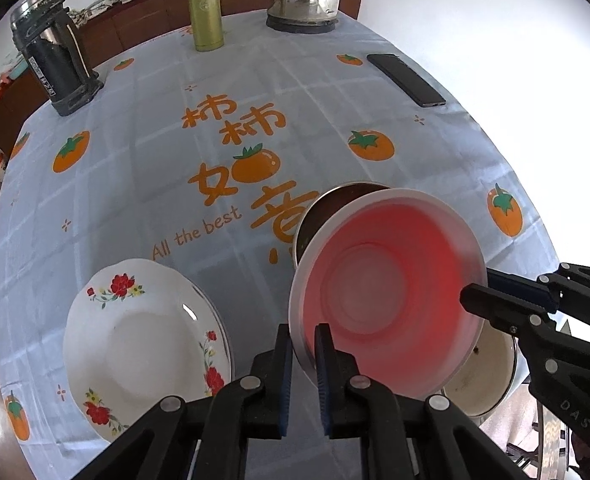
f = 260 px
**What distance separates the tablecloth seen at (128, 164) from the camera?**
28.7 centimetres

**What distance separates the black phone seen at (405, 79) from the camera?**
37.5 centimetres

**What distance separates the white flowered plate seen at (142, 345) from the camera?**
19.5 centimetres

